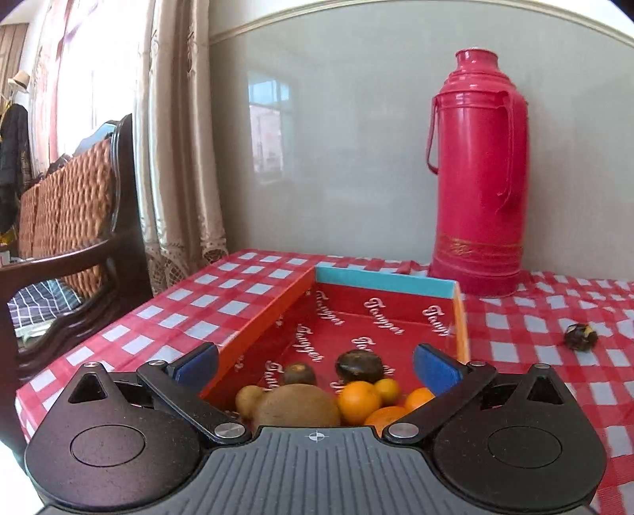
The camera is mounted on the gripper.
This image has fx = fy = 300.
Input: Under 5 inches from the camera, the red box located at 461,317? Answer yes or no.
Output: No
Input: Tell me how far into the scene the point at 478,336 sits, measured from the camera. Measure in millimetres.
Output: 294 millimetres
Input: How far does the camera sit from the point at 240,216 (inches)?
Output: 26.9 inches
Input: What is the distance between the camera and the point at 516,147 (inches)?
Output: 10.7 inches
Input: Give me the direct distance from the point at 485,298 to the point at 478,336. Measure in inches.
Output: 4.0 inches
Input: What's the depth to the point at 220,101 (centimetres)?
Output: 60.2 centimetres
